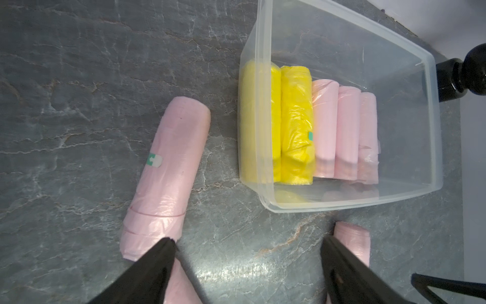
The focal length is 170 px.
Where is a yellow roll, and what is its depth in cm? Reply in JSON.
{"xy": [297, 116], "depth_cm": 20.9}
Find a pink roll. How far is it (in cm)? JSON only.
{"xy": [324, 87], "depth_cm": 23.4}
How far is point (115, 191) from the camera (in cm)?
17.7
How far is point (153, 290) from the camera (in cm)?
7.8
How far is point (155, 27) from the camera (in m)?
0.199
